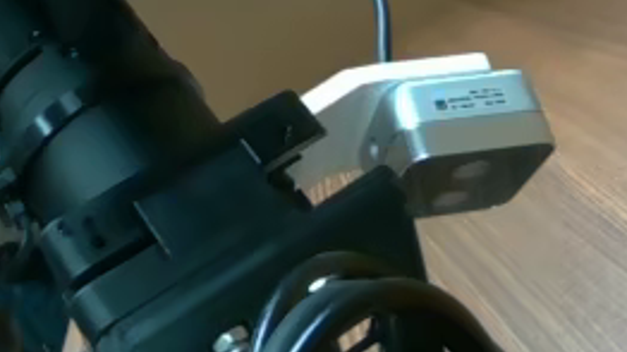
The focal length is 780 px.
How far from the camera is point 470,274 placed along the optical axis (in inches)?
19.00

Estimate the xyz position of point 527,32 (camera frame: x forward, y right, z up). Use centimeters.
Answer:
(75.2, 20.2, 13.8)

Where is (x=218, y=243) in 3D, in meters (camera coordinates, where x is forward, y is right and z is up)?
(0.149, -0.019, -0.013)

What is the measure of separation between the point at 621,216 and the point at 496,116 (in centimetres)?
28.5

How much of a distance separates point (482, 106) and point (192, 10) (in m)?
0.728

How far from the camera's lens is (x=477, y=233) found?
20.31 inches

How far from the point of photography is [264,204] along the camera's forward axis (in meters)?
0.155

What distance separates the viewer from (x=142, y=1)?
0.886 metres

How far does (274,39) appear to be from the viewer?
36.05 inches

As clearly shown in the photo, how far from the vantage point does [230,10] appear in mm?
899

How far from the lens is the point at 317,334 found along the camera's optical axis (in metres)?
0.088

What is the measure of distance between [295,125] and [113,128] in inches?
1.80

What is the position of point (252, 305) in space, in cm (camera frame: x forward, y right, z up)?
(14.1, -1.1, -2.3)

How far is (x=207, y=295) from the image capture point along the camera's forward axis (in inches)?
5.49

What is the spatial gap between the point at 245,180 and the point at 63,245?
0.126ft

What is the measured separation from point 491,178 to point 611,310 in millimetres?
220

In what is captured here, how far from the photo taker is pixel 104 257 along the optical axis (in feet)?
0.485
